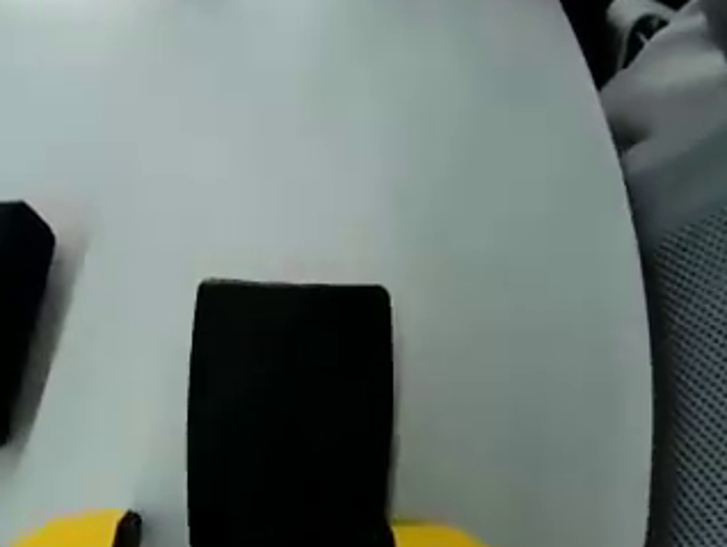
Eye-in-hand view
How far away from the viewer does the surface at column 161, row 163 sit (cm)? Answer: 16.0
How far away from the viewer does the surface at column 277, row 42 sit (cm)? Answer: 19.9
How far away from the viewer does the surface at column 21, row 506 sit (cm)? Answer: 10.3
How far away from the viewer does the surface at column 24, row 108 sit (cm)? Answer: 16.0
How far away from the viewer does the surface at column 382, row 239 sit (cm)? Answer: 16.5
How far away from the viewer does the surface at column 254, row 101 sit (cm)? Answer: 18.1
